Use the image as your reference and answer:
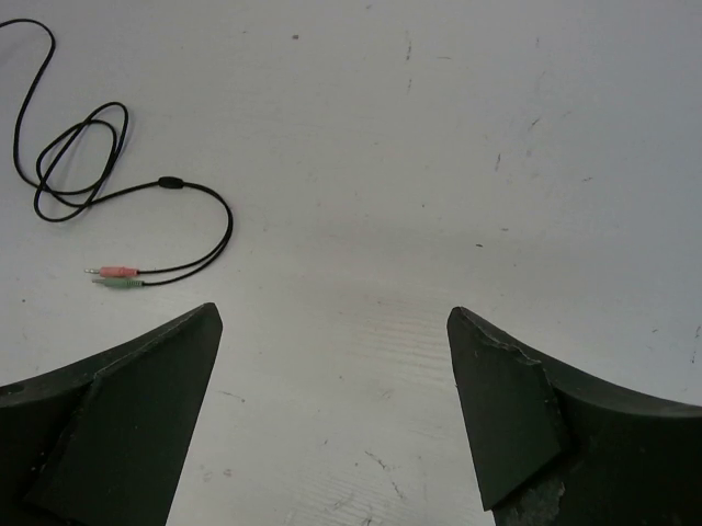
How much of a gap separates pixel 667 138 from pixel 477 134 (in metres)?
0.132

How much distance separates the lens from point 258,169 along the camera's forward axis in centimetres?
36.5

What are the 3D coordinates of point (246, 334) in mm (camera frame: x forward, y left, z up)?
(320, 78, -49)

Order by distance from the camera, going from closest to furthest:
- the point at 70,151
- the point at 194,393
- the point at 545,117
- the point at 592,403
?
the point at 592,403, the point at 194,393, the point at 545,117, the point at 70,151

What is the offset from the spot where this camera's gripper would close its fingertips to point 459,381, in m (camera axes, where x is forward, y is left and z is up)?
(-0.011, -0.041, -0.020)

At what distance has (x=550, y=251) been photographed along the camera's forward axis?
29.5cm

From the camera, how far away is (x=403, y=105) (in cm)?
35.6

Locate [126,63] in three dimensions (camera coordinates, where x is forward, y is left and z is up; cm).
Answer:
(43.9, 23.2, 21.4)

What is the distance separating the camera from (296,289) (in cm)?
32.3

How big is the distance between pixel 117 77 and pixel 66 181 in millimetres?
122

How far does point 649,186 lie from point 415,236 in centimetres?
16.6

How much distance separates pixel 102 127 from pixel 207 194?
15.1 cm

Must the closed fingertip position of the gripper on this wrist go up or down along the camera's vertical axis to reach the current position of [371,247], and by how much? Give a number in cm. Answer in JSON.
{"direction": "up", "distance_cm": 3.3}

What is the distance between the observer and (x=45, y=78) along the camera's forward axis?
45.7cm

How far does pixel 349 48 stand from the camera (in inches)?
15.22

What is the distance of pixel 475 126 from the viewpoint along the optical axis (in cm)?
33.7

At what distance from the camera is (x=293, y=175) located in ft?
1.166

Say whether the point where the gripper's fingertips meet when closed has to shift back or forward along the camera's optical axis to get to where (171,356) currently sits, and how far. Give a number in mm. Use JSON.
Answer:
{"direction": "back", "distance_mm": 39}

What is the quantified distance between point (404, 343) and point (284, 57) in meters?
0.287

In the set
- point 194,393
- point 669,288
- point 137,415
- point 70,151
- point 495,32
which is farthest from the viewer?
point 70,151

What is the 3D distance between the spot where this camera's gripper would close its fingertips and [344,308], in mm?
162

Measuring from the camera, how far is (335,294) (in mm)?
316

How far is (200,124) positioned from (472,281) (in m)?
0.281

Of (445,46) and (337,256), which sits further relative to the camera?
(445,46)

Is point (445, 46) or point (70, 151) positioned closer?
point (445, 46)

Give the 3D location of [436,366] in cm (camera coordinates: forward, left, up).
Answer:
(28.6, -5.6, -6.5)
